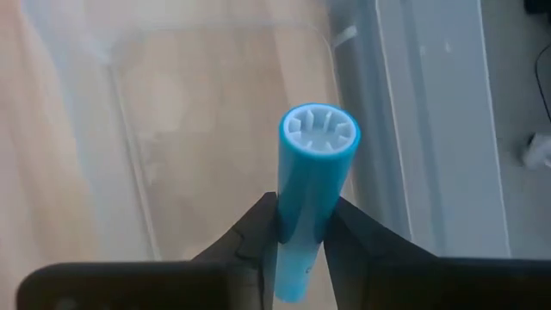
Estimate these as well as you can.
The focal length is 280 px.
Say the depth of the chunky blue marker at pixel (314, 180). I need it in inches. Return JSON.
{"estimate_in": 2.8}
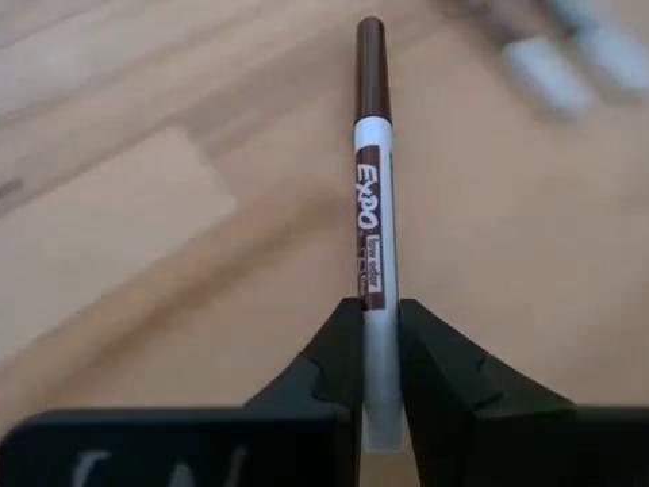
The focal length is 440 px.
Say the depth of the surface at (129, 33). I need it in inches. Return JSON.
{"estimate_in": 6.6}
